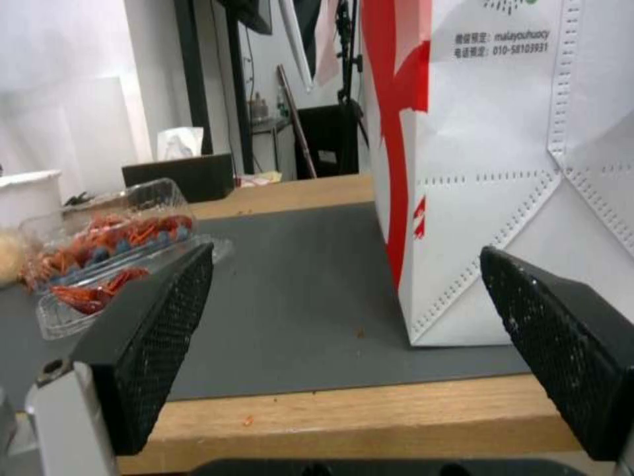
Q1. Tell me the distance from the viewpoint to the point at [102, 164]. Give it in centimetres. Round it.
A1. 82 centimetres

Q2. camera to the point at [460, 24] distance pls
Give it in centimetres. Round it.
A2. 18 centimetres

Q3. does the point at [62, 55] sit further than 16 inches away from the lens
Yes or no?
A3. Yes

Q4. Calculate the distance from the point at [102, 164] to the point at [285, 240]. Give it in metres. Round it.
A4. 0.62 metres

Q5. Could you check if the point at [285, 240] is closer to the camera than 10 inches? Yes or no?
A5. No

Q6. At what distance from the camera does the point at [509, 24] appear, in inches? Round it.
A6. 7 inches

